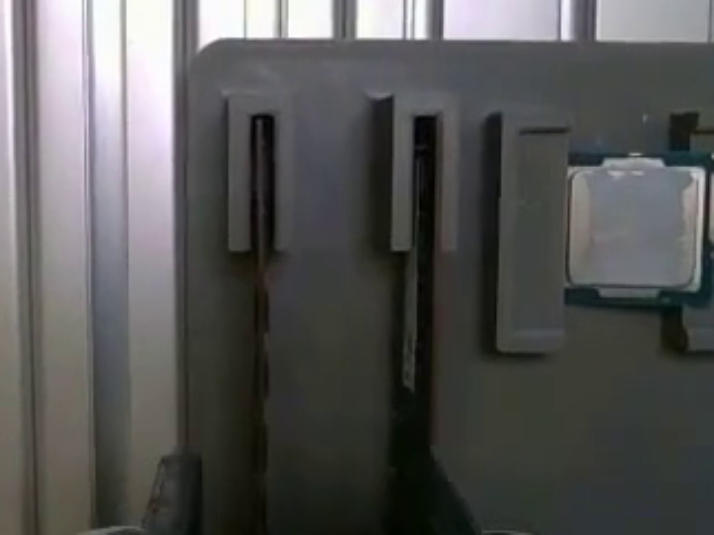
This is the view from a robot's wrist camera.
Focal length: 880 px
the processor chip at (637,209)_width (m) = 0.033
